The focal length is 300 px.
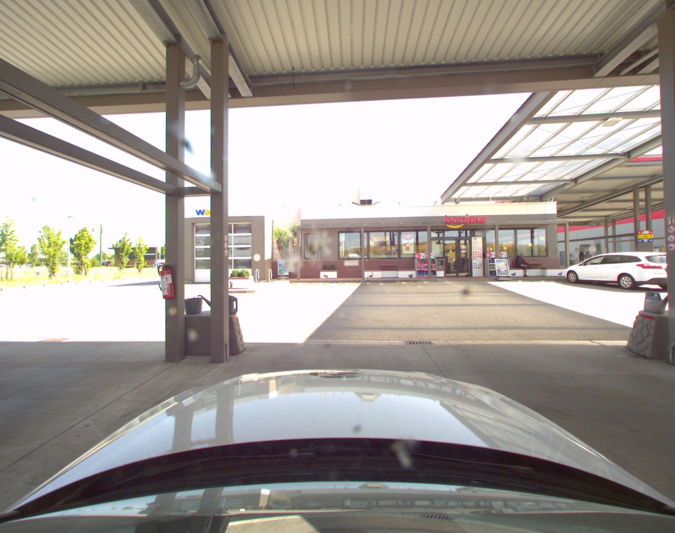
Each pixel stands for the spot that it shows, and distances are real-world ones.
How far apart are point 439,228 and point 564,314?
11323 millimetres

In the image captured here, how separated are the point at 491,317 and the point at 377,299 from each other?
403cm

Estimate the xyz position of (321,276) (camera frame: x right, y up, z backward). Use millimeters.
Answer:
(-982, -601, -18345)

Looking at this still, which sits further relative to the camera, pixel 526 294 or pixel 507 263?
pixel 507 263

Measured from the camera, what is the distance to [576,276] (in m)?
15.0

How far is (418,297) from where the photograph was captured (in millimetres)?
10990

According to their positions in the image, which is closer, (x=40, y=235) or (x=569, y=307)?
(x=569, y=307)

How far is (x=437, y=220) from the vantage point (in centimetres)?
1843

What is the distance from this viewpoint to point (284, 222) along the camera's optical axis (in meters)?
18.9

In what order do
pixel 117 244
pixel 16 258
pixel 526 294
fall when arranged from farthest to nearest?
pixel 117 244 → pixel 16 258 → pixel 526 294

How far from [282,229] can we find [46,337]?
535 inches

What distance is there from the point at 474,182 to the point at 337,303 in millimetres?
10521

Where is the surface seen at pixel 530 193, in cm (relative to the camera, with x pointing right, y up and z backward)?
(1126, 425, -1784)

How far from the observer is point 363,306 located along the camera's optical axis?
922 cm

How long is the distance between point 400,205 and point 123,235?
3990 cm

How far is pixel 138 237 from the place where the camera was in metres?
37.6

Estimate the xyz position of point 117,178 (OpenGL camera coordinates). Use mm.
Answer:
(-2559, 1009, -3408)

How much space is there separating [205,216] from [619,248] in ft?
148

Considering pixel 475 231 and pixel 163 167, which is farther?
pixel 475 231

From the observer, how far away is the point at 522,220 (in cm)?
1816

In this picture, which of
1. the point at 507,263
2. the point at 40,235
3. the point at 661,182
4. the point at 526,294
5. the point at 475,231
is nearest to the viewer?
the point at 661,182

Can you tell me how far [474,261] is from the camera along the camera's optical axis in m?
18.4

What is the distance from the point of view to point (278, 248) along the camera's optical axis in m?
18.9
